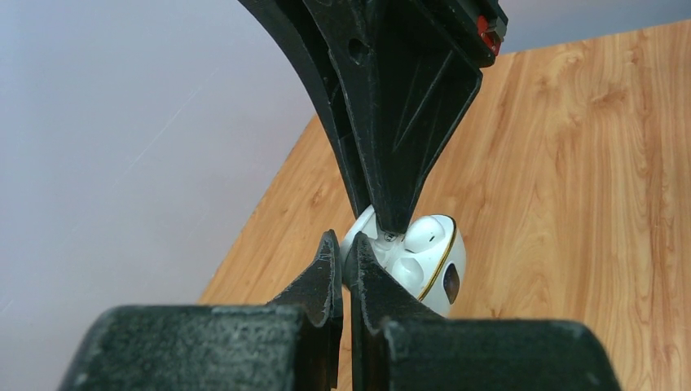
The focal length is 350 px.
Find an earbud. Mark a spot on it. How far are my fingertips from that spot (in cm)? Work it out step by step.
Where the fingertips would meet: pixel (348, 240), depth: about 14.9 cm
Earbud: pixel (425, 232), depth: about 15.1 cm
Ahead = object depth - fingertip depth = 15.1 - 14.9 = 0.2 cm
Right of the fingertips: about 3.3 cm
Down from the fingertips: about -0.3 cm
Distance = sqrt(ahead^2 + right^2 + down^2) = sqrt(0.2^2 + 3.3^2 + (-0.3)^2) = 3.3 cm
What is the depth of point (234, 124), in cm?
68.8
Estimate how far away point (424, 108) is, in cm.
14.4
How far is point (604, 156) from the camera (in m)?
0.447
